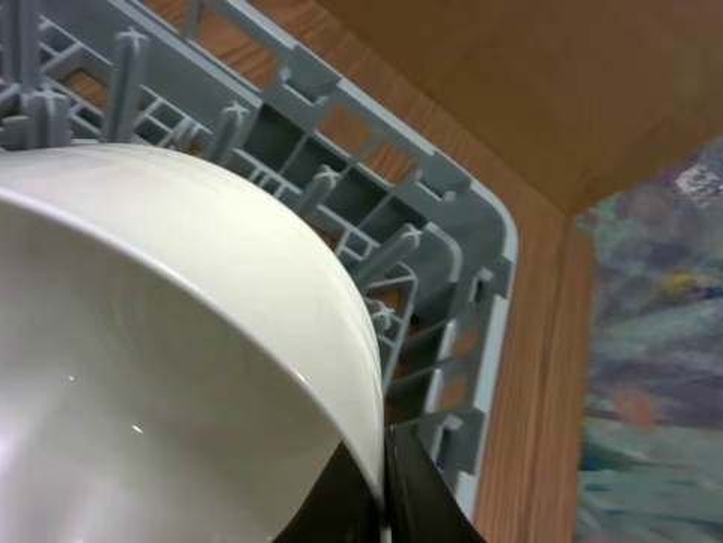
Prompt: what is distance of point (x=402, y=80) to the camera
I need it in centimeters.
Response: 48.1 centimeters

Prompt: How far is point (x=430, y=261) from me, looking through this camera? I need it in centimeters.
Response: 33.3 centimeters

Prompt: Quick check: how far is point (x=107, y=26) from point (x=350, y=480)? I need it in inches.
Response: 11.8 inches

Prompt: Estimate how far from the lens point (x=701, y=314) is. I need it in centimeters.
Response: 55.9 centimeters

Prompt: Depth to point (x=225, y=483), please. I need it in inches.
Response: 5.2 inches

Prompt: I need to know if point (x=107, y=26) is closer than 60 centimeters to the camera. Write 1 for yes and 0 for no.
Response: 1

